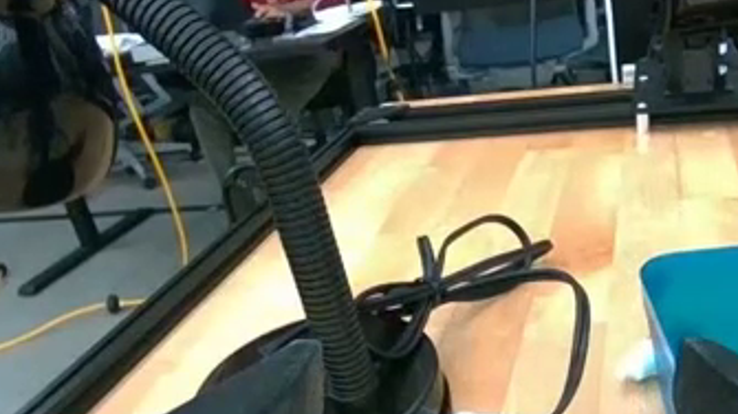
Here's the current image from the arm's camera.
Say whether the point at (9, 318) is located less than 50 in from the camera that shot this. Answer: no
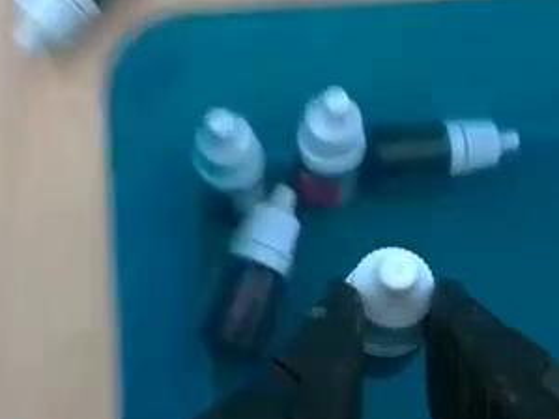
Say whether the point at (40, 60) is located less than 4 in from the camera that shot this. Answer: no
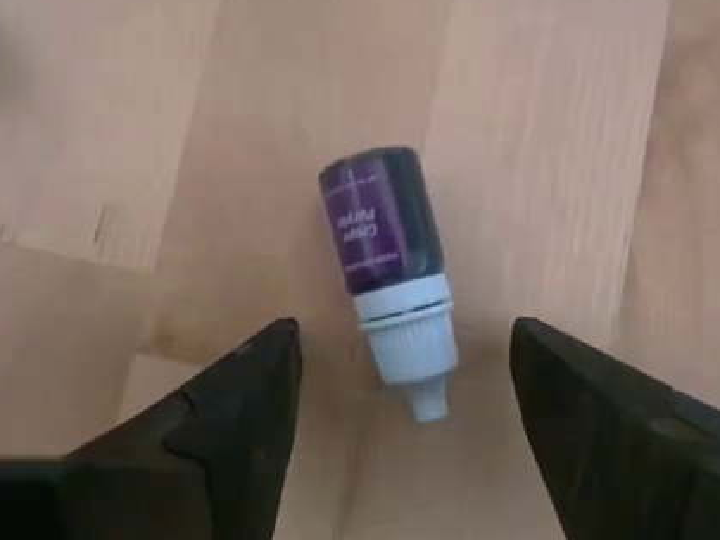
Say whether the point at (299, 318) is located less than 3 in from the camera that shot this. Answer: no
